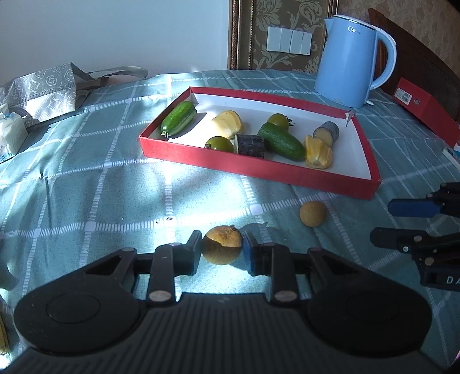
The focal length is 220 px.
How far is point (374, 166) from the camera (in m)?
0.231
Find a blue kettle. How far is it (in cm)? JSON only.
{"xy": [345, 81], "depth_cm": 42.0}
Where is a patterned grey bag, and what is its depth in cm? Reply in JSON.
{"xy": [51, 92], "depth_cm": 34.3}
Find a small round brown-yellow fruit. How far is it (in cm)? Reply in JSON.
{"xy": [222, 243], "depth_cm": 13.7}
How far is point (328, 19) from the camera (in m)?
0.369
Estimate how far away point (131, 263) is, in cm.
8.3
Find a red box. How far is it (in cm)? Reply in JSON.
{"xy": [355, 158], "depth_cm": 28.6}
